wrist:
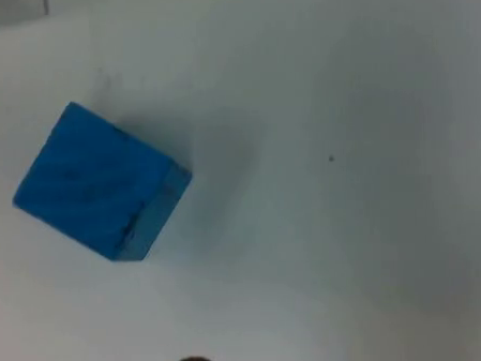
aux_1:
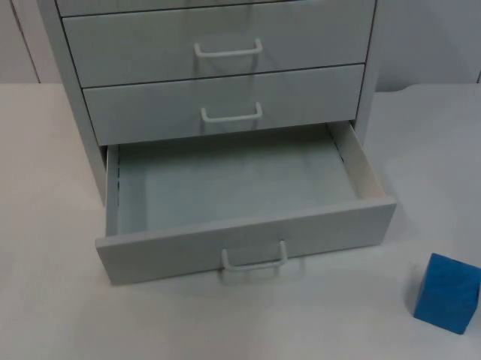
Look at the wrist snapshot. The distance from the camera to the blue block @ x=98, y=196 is 0.261 m.
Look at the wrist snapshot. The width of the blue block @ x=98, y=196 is 0.064 m.
